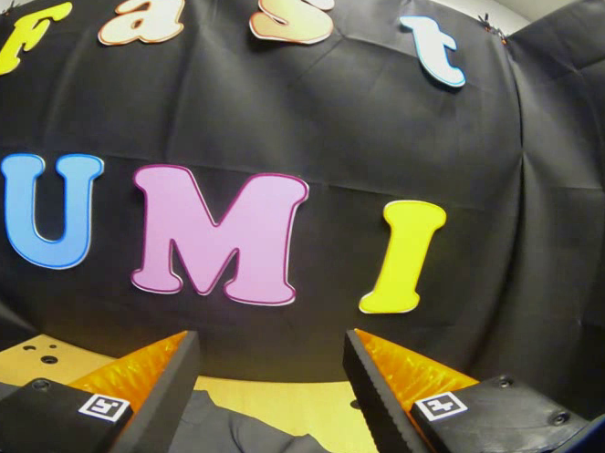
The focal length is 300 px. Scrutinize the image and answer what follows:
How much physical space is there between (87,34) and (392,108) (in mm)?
845

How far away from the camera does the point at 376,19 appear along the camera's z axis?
609 mm

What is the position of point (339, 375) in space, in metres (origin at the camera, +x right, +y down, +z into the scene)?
(0.115, 0.468, 0.715)

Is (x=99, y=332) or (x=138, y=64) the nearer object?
(x=138, y=64)

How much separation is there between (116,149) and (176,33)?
0.38 meters

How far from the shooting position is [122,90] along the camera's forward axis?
0.51 metres

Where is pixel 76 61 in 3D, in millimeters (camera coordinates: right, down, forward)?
(-567, -478, 460)

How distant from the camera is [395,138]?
24.55 inches

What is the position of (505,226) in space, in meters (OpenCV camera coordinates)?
(0.583, 0.011, 0.692)

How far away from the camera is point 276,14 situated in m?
0.57

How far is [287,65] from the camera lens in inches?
22.76

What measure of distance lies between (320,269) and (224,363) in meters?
0.38

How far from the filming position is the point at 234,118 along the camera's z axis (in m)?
0.57

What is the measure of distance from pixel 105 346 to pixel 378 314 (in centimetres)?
73.2

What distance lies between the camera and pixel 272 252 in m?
0.59

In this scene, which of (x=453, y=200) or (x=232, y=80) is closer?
(x=232, y=80)

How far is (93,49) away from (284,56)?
0.51 metres

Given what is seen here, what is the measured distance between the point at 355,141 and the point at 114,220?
22.07 inches

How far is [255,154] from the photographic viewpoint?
58.0 cm

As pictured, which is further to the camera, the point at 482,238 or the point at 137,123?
the point at 482,238

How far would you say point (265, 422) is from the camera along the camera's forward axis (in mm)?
521
